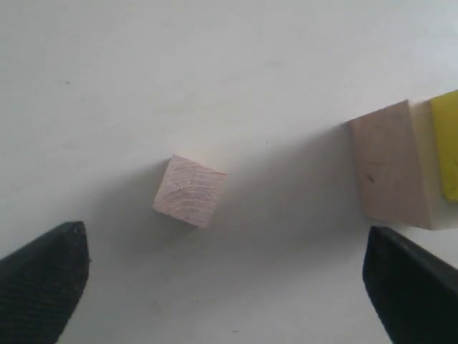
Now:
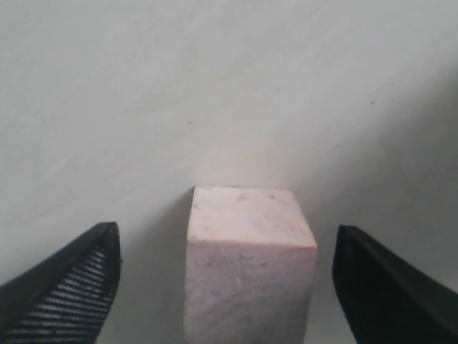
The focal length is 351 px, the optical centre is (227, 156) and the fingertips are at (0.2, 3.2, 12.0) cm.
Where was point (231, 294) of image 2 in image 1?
[183, 187]
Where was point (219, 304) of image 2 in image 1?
[176, 191]
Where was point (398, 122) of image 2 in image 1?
[277, 155]
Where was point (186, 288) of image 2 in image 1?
[163, 178]
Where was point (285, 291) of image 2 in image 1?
[208, 193]
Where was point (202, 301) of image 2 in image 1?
[169, 187]
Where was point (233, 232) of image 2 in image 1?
[192, 160]
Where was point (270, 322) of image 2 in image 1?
[197, 208]
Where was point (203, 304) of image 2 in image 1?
[168, 189]
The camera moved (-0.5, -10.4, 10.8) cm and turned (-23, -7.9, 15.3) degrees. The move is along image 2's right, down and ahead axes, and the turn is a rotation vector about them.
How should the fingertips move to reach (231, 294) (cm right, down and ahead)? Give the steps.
In image 1: (183, 187)
Lens distortion: small
Without the rotation = (183, 187) rotated by (23, 7.9, -15.3) degrees = (222, 49)
Parallax in y = 49 − 294 = -245 px
Pixels from centre = 49 − 156 = -107 px
Depth = (focal length × move down − pixels from centre × move ahead) / parallax = (351 × (-10.4) − (-107) × 10.8) / (-245) = (-3650.4 − (-1155.6)) / (-245) = -2494.8 / (-245) = 10.2 cm
Right of the camera = (x − centre x) × depth / focal length = (231 − 227) × 10.2 / 351 = 0.1 cm
Down from the camera = (y − centre y) × depth / focal length = (294 − 156) × 10.2 / 351 = 4.0 cm
Offset = (right, down, depth) − fingertips = (0.1, 4.0, 10.2) − (0.2, 3.2, 12.0) = (-0.1, 0.8, -1.8) cm
Between the fingers? yes
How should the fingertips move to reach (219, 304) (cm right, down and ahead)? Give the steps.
In image 1: (176, 191)
Lens distortion: small
Without the rotation = (176, 191) rotated by (23, 7.9, -15.3) degrees = (216, 55)
Parallax in y = 55 − 304 = -249 px
Pixels from centre = 55 − 156 = -101 px
Depth = (focal length × move down − pixels from centre × move ahead) / parallax = (351 × (-10.4) − (-101) × 10.8) / (-249) = (-3650.4 − (-1090.8)) / (-249) = -2559.6 / (-249) = 10.3 cm
Right of the camera = (x − centre x) × depth / focal length = (219 − 227) × 10.3 / 351 = -0.2 cm
Down from the camera = (y − centre y) × depth / focal length = (304 − 156) × 10.3 / 351 = 4.3 cm
Offset = (right, down, depth) − fingertips = (-0.2, 4.3, 10.3) − (0.2, 3.2, 12.0) = (-0.4, 1.1, -1.7) cm
Between the fingers? yes
